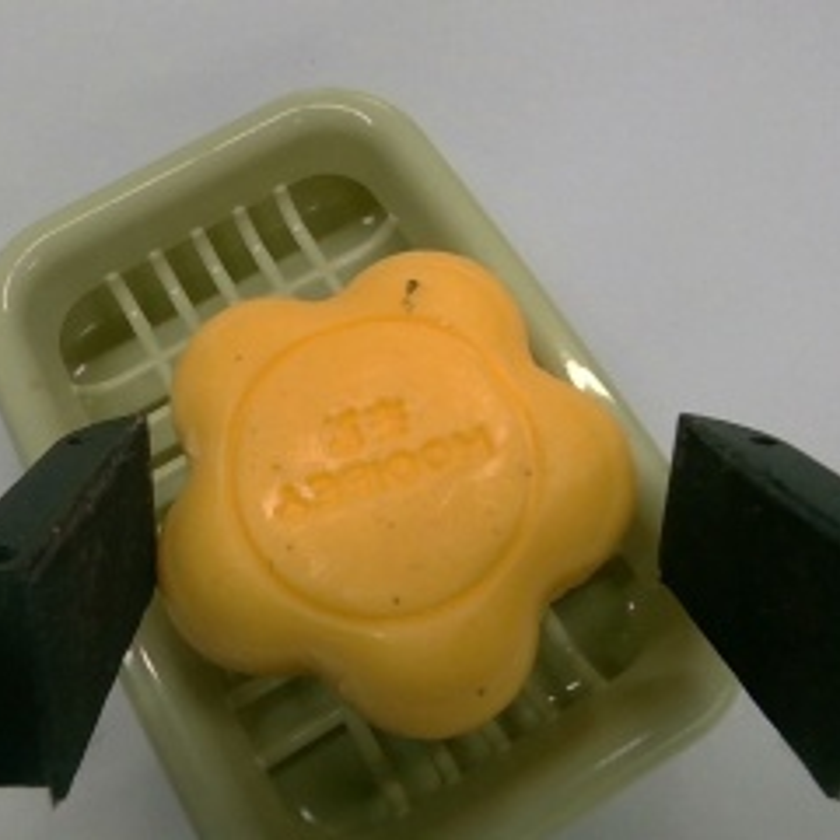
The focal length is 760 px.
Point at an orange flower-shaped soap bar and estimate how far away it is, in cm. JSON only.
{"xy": [404, 502], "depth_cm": 9.2}
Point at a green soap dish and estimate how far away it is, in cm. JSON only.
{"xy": [316, 187], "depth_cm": 14.3}
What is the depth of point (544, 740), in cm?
10.9
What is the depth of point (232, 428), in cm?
9.6
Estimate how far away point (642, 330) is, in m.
0.152
